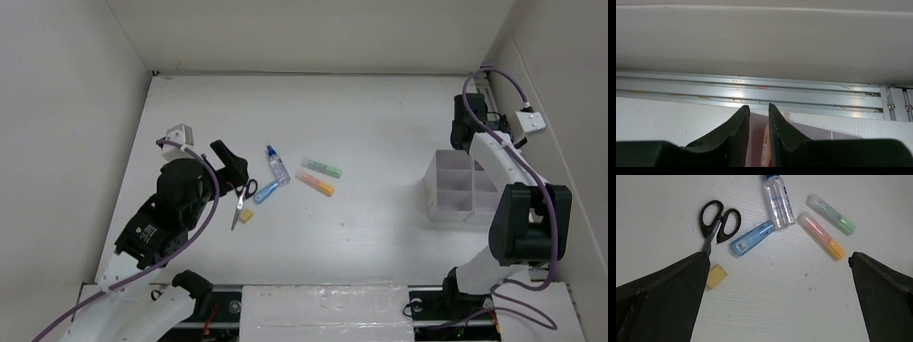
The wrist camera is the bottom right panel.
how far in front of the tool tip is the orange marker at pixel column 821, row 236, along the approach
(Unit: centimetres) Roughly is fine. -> 19 centimetres
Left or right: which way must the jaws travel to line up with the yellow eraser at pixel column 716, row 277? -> Left
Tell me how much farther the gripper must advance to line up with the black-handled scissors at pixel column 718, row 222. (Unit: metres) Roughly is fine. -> 0.16 metres
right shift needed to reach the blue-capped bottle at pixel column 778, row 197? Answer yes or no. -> No
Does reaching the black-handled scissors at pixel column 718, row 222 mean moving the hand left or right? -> Left
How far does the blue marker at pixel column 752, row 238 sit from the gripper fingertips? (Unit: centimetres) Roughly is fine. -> 24 centimetres
